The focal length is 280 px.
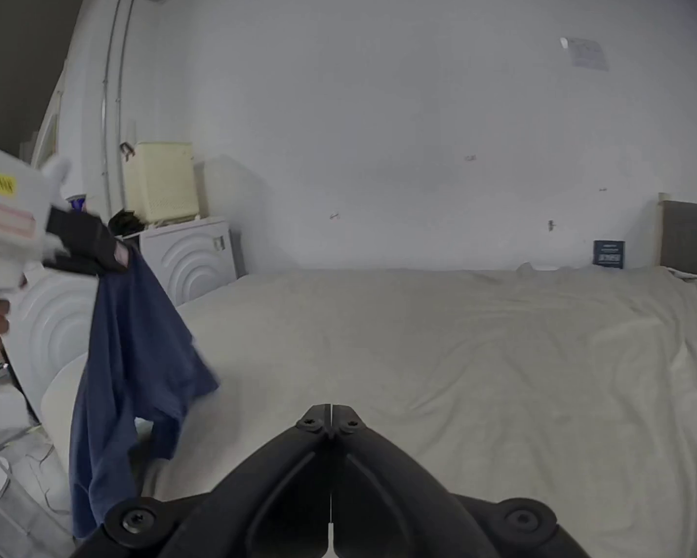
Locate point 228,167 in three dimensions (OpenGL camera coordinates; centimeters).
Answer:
(-71.4, 67.6, -147.8)

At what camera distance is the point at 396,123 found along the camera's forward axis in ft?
3.569

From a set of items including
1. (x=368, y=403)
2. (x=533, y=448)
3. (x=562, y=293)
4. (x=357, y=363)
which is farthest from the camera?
(x=562, y=293)

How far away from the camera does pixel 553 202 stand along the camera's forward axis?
92.5 cm

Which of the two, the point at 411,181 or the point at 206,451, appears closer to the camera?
the point at 206,451

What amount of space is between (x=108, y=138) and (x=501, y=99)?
2.362m

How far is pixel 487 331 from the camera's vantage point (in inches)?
21.38

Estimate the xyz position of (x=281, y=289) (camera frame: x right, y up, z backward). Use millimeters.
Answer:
(-251, -40, -1021)

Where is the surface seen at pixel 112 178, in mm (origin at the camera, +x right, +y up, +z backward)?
(-1629, 724, -1383)

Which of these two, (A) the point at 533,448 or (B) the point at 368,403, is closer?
(A) the point at 533,448

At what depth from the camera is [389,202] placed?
47.19 inches

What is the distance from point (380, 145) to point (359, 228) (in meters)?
0.398

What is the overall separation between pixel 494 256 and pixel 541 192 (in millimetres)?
344

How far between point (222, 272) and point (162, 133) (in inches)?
53.20

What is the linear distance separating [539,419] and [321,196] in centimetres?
124.8

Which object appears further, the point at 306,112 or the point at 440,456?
the point at 306,112

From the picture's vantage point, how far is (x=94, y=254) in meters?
0.176

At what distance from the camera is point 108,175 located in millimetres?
1343

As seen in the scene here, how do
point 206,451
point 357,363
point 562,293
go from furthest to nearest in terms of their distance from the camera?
point 562,293
point 357,363
point 206,451

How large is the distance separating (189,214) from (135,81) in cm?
137.9

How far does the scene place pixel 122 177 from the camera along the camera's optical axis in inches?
57.32

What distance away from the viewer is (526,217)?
0.990 meters

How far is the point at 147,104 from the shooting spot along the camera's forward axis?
1.504m
